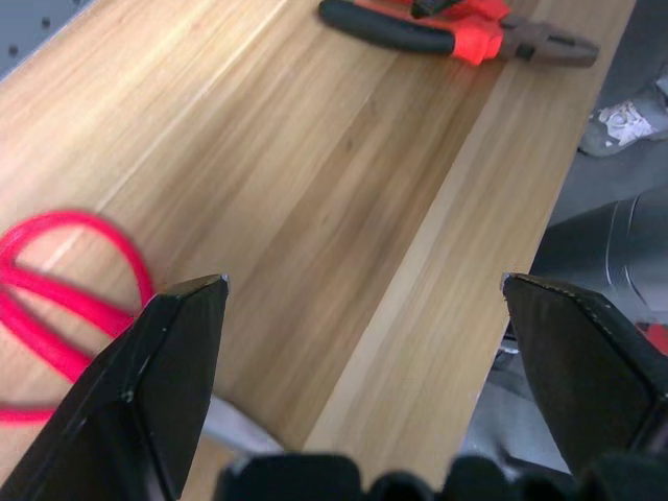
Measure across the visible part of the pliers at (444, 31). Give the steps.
True span ≈ 12.7 cm
Endpoints: (341, 31), (572, 33)
Span in the image = √((572 − 341)² + (33 − 31)²) = 231 px
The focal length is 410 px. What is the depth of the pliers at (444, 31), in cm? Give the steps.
Distance = focal length × true span / span in the image = 410 × 12.7 / 231 = 22.5 cm
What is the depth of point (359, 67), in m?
0.232
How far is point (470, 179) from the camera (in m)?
0.215
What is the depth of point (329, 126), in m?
0.217
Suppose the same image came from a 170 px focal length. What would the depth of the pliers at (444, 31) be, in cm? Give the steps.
Distance = focal length × true span / span in the image = 170 × 12.7 / 231 = 9.3 cm
